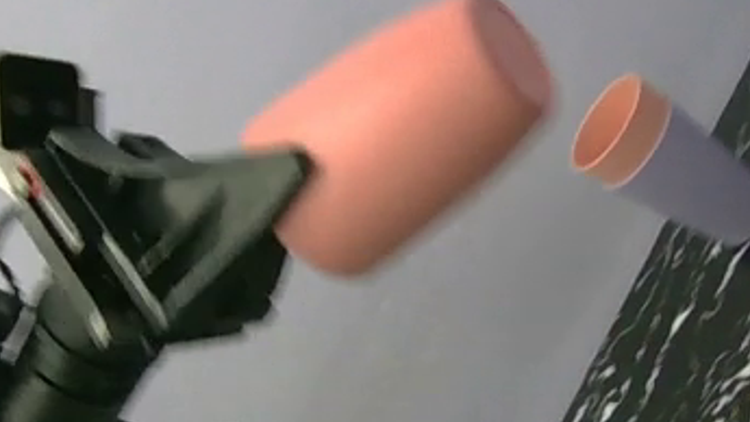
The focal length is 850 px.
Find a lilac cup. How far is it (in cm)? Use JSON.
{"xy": [688, 172], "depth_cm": 67.4}
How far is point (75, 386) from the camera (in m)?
0.36
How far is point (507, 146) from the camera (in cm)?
29.5
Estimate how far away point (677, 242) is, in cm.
82.6
